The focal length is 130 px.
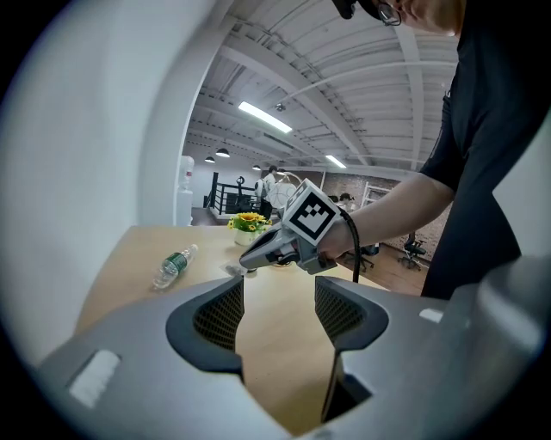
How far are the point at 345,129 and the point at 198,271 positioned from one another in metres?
3.492

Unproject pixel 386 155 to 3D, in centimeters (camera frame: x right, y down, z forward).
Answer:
(342.7, -193.7, 314.7)

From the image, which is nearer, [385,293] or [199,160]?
[385,293]

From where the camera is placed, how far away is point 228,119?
3235 millimetres

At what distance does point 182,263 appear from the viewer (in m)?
0.353

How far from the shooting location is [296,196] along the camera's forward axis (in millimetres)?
193

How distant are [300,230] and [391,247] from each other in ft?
17.714

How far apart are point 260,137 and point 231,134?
1242 mm

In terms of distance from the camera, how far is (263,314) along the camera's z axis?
0.301m

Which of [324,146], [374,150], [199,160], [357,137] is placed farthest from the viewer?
[199,160]

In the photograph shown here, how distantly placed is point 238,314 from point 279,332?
27.8 centimetres

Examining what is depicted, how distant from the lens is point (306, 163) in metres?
5.235

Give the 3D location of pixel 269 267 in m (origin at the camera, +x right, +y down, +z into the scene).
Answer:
(-0.030, 0.213, 0.527)

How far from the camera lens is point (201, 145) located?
458.3 centimetres

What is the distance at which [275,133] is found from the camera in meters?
3.475

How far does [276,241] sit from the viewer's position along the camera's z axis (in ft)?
0.670

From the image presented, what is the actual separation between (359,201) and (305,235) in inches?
199.01

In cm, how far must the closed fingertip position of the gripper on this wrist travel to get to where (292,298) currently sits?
34.4

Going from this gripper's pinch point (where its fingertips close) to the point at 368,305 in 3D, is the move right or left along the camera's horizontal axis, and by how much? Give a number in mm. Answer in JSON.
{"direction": "right", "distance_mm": 34}

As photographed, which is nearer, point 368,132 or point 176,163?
point 176,163

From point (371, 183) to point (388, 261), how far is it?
2.736 meters

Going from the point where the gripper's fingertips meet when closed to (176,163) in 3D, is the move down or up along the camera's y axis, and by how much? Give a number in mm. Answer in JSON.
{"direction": "up", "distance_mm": 468}

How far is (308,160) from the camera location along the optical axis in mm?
5104

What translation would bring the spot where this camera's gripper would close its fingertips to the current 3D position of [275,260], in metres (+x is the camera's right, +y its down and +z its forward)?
(-0.010, 0.018, 0.098)

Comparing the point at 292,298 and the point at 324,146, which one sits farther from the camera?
the point at 324,146

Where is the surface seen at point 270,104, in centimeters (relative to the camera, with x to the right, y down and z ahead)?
(-13.4, -247.0, 230.4)

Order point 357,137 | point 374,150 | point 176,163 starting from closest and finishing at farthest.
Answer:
point 176,163 < point 357,137 < point 374,150
